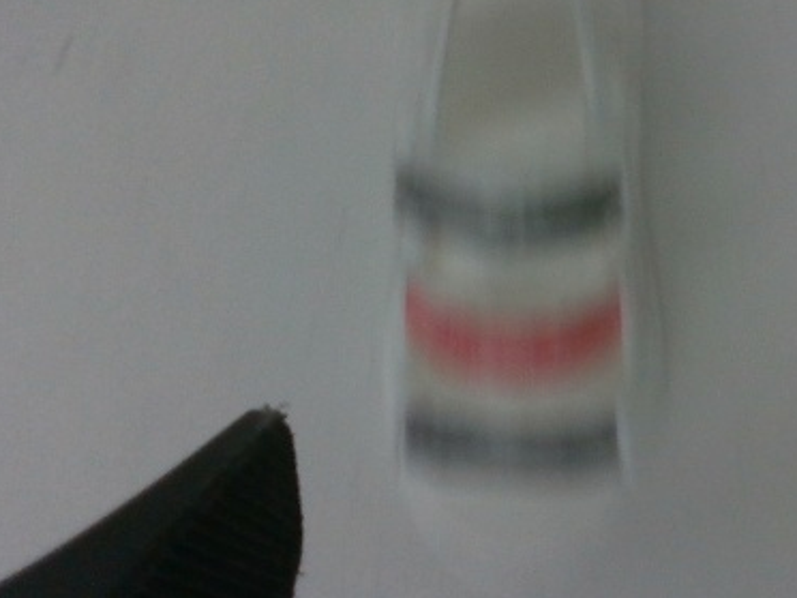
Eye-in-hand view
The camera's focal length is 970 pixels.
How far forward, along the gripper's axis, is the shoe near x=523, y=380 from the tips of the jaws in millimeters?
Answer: 48 mm.
